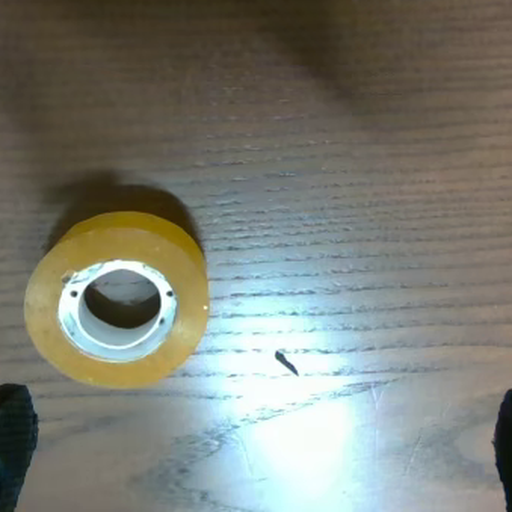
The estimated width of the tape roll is 5 cm.
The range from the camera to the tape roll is 15 cm.
